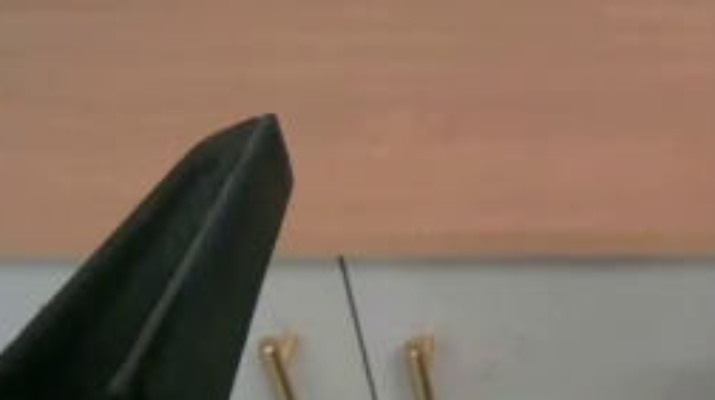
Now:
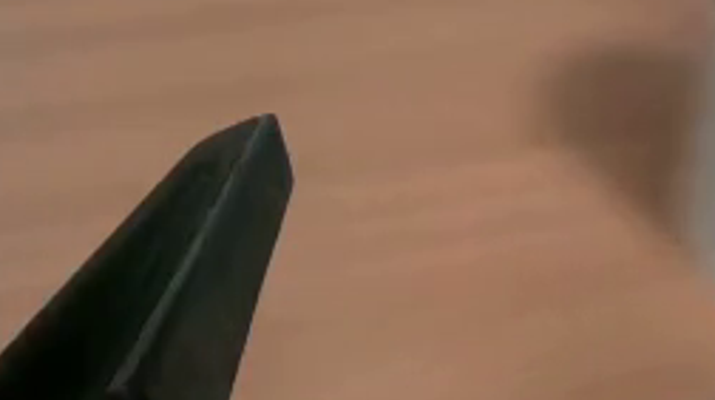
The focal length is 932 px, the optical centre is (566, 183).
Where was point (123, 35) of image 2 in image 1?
out of view
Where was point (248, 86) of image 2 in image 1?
out of view
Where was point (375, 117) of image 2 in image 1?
out of view
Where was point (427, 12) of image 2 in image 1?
out of view
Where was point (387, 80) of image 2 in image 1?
out of view
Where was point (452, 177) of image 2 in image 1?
out of view
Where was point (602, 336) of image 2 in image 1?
out of view
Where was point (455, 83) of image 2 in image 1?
out of view
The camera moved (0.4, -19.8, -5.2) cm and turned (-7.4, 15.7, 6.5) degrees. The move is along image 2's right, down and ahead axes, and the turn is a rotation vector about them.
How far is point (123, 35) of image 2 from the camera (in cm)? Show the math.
In image 1: out of view, so can't triangulate
Depth ≈ 76.1 cm
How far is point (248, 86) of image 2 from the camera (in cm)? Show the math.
In image 1: out of view, so can't triangulate
Depth ≈ 72.7 cm
